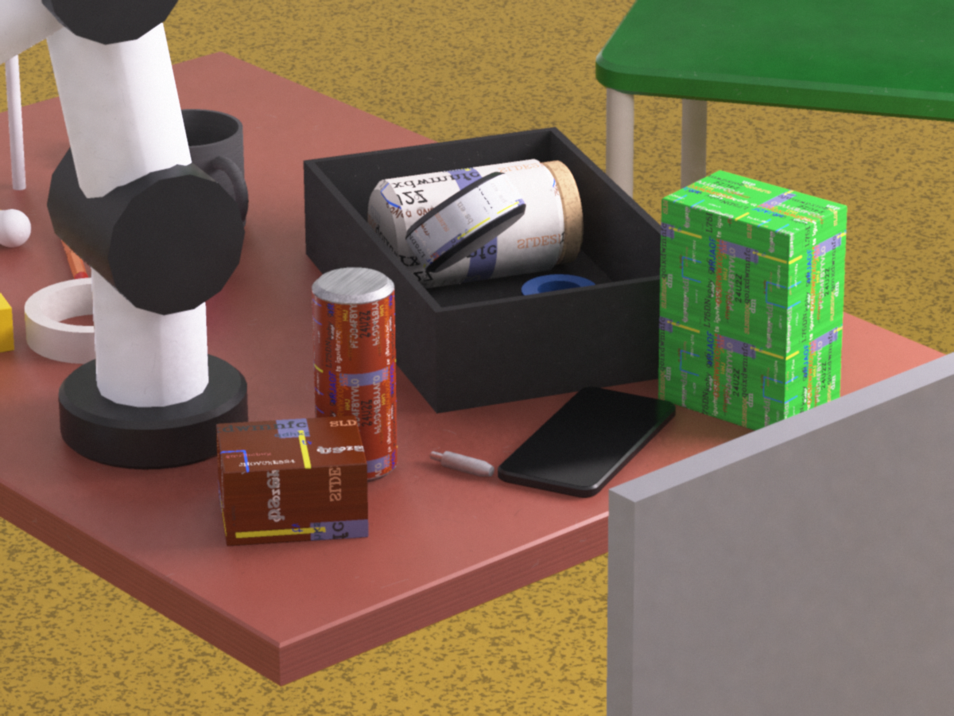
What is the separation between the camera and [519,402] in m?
2.523

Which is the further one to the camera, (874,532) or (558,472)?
(558,472)

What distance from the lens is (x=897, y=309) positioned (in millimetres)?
4280

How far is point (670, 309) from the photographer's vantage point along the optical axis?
249.1cm

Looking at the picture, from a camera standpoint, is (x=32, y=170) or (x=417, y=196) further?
(x=32, y=170)

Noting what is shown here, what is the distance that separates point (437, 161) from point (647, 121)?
6.907 ft

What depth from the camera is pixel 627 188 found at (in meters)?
3.750

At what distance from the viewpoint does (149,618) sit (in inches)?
141.94

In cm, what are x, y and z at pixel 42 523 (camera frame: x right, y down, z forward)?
(-28.2, 10.7, 239.1)

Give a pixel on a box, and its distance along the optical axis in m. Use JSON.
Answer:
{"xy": [750, 300], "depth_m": 2.443}

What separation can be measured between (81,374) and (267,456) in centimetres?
21.3

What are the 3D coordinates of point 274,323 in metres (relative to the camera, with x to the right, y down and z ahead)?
(-0.145, -0.025, 2.647)

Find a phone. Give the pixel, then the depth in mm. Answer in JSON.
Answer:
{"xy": [587, 442], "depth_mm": 2445}

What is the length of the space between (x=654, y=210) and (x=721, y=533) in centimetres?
263.5

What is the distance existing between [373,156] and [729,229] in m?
0.399

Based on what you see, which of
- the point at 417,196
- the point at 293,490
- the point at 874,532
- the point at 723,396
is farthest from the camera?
the point at 417,196

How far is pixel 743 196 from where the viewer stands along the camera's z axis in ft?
8.092

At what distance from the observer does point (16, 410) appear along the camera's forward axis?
2516 mm

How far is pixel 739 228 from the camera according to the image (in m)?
2.429
